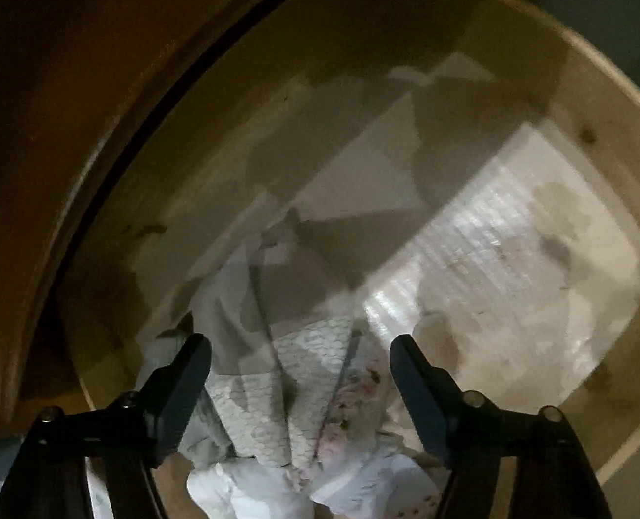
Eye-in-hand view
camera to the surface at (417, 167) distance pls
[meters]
0.175 m.
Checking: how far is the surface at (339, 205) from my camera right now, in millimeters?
192 mm.
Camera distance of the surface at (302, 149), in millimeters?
207 mm.
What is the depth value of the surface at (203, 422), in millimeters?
168 mm.
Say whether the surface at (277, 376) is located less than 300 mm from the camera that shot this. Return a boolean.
True
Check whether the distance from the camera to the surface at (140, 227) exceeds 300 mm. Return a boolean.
False
